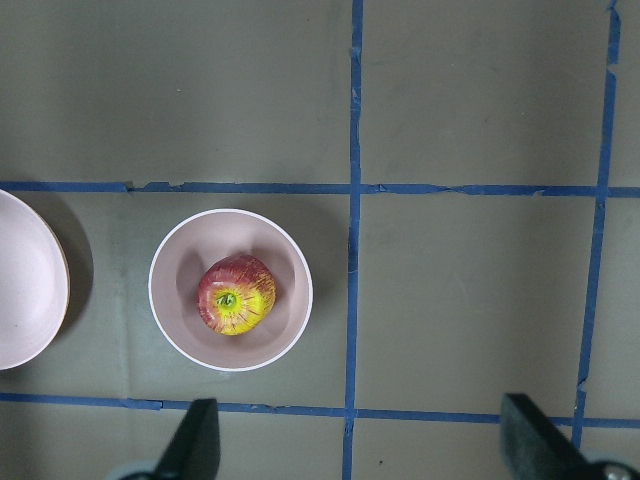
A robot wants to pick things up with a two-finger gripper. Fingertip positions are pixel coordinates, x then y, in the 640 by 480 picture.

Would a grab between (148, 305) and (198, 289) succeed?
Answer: Yes

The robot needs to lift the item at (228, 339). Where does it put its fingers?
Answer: [[176, 200], [213, 251]]

